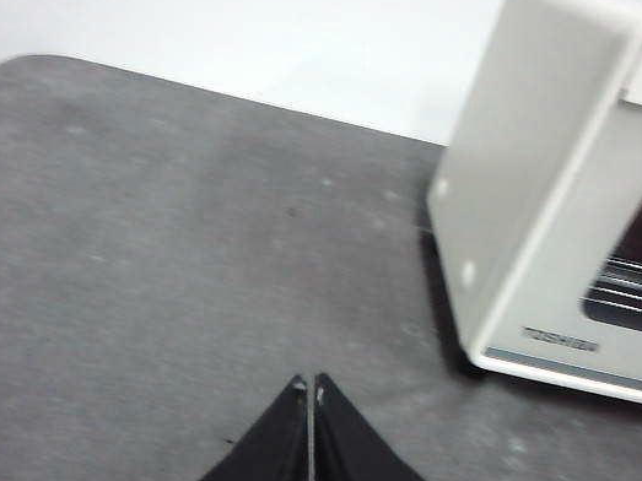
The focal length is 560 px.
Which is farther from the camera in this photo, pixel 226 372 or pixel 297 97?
pixel 297 97

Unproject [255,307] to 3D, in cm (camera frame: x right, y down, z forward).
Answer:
(-4.0, 4.1, 34.2)

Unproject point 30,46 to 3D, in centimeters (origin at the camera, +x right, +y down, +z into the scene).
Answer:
(-34.7, -23.2, 67.0)

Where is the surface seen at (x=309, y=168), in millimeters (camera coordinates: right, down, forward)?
(-11, -71, 551)

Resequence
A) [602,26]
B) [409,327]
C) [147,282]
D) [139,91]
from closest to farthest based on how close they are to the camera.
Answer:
[602,26] → [147,282] → [409,327] → [139,91]

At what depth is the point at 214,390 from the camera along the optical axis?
277 mm

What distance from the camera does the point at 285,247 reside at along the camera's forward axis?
0.41 meters

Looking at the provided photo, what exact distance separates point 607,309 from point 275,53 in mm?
497

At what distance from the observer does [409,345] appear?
344 mm

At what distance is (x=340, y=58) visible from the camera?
662mm

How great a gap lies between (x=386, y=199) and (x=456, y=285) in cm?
20.0

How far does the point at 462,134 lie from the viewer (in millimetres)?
400

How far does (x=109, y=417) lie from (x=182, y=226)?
180mm

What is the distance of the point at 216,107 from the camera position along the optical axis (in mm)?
643

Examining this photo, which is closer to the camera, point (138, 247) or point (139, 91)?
point (138, 247)

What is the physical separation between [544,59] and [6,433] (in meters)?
0.30

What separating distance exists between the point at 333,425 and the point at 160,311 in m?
0.24

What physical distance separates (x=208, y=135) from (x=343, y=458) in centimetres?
51.7

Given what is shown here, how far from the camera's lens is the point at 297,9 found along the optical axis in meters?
0.64

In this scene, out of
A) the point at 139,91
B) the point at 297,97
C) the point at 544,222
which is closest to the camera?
the point at 544,222

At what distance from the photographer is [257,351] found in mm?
308

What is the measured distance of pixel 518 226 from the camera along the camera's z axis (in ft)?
0.90
